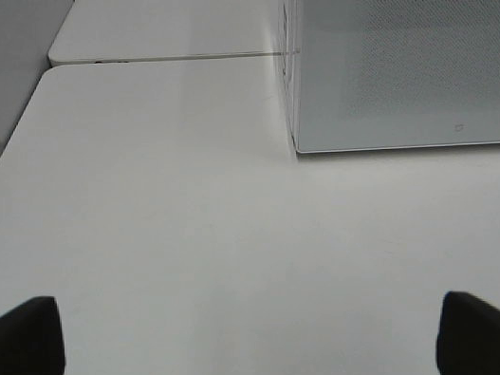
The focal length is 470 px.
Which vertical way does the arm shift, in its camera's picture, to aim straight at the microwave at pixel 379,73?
up
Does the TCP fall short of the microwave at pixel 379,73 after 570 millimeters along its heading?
No
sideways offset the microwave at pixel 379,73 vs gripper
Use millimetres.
right: 126
